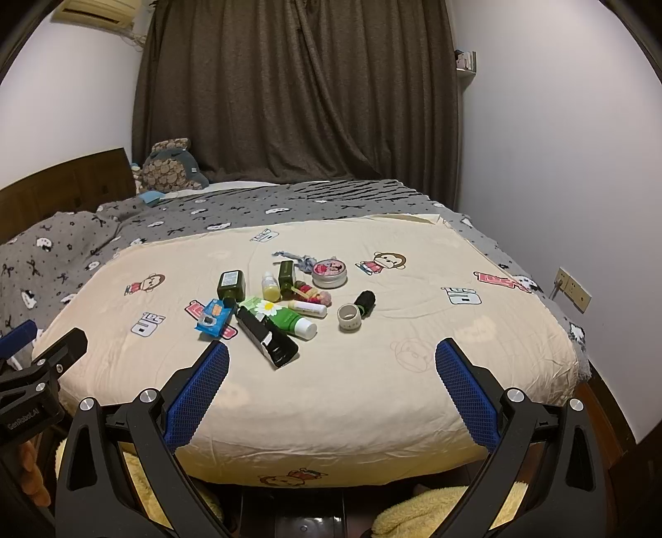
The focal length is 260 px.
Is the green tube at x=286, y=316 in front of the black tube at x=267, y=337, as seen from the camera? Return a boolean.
False

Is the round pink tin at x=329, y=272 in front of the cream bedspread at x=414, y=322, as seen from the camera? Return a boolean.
False

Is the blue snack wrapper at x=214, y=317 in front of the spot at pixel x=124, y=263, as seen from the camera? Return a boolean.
True

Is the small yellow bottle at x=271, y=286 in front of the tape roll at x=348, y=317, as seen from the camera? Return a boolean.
False

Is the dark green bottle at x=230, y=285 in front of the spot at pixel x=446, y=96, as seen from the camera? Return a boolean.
True

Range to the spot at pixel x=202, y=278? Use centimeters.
53 cm

